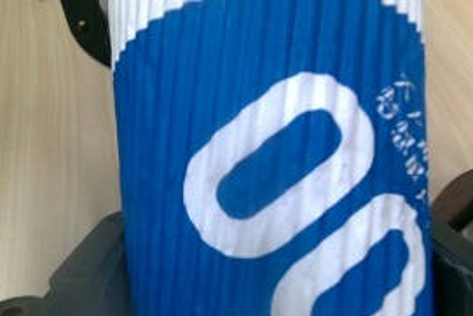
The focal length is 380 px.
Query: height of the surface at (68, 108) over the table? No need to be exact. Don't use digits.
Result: Zero centimetres.
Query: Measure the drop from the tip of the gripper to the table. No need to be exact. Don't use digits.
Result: Six centimetres.
